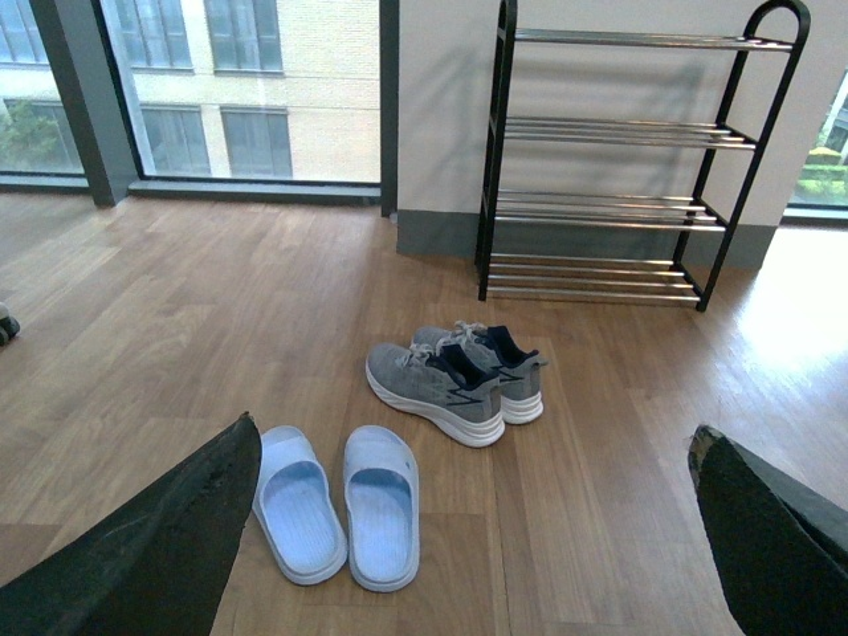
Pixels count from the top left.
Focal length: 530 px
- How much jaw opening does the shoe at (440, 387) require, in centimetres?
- Around 12.0 centimetres, I'd say.
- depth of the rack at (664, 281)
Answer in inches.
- It's about 49.1 inches away.
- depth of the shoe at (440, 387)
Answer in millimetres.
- Roughly 801 millimetres from the viewpoint.
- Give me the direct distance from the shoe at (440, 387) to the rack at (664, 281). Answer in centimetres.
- Straight line: 73.2 centimetres.
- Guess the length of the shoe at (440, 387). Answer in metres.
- Approximately 0.242 metres.
